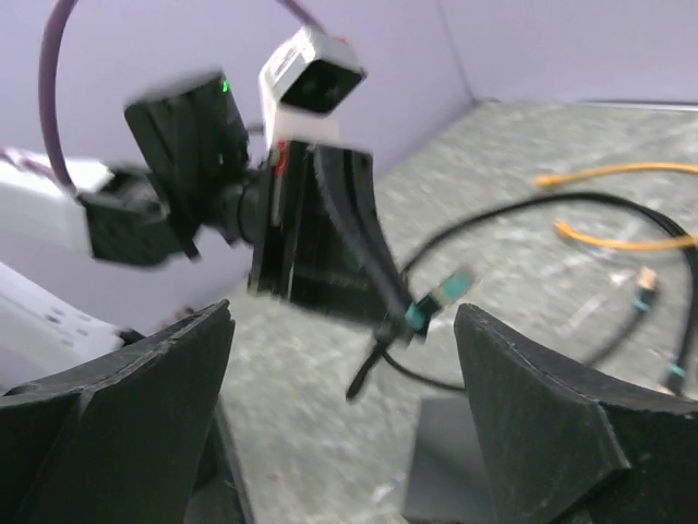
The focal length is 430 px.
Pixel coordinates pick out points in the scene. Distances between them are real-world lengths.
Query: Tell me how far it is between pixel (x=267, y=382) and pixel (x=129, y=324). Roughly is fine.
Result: Approximately 37 cm.
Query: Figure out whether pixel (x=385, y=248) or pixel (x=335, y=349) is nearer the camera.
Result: Pixel (x=385, y=248).
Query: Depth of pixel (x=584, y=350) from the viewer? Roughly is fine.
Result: Approximately 38 cm.
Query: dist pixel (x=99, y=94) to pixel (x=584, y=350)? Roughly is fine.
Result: Approximately 71 cm.
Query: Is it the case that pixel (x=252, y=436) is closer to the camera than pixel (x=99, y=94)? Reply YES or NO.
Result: YES.
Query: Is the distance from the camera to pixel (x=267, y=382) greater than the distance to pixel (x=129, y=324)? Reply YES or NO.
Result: NO.
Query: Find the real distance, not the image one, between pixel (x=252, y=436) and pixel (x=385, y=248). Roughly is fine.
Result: Approximately 34 cm.
